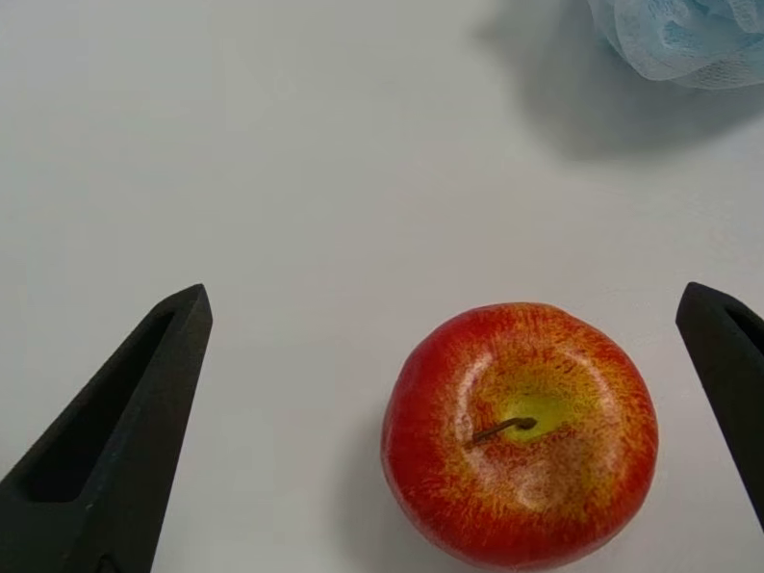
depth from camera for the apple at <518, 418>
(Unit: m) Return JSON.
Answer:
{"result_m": 0.163}
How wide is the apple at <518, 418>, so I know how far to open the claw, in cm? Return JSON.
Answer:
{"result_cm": 7.4}
